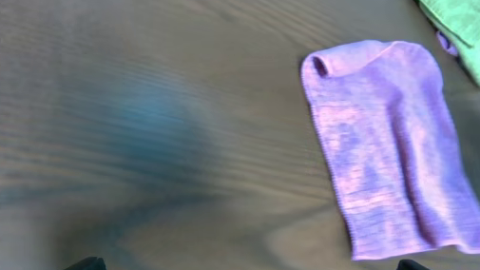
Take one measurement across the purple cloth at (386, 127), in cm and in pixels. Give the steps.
Physical span: about 25.8 cm
Endpoints: (362, 41), (422, 251)
Span in pixels = sqrt((422 - 362)^2 + (251 - 41)^2) = 218 px
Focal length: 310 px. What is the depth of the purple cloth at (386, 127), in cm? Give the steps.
Depth = focal length * physical span / span in pixels = 310 * 25.8 / 218 = 36.7 cm
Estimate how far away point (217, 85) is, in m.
0.278
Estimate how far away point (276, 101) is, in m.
0.307
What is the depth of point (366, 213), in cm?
31.3
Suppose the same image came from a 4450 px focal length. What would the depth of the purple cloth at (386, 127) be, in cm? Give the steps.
Depth = focal length * physical span / span in pixels = 4450 * 25.8 / 218 = 526.7 cm
